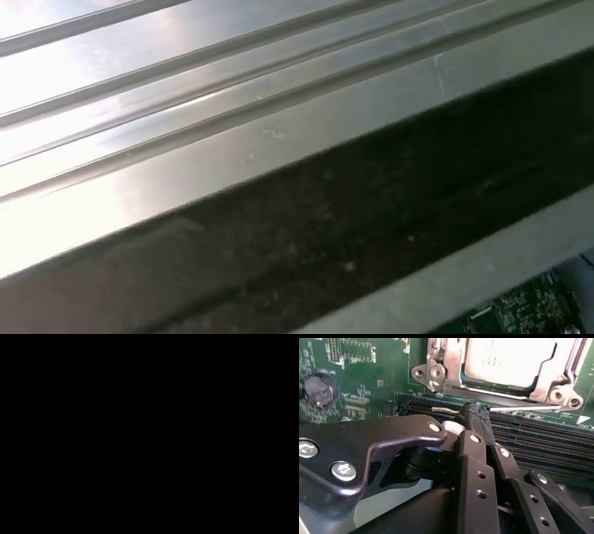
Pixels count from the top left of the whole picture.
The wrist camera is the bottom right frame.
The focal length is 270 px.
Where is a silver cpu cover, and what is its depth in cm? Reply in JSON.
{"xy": [441, 342], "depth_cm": 14.6}
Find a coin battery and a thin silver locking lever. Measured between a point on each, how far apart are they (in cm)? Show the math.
Coin battery: at (321, 392), depth ≈ 17.8 cm
Thin silver locking lever: at (535, 407), depth ≈ 16.1 cm
Offset across the image ≈ 13.8 cm
Depth offset = 17.8 - 16.1 = 1.7 cm
Straight-line distance = sqrt(offset across the image^2 + depth offset^2) = sqrt(13.8^2 + 1.7^2) = 13.9 cm
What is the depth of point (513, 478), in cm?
10.4
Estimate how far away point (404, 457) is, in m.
0.108
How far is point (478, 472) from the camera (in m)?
0.094
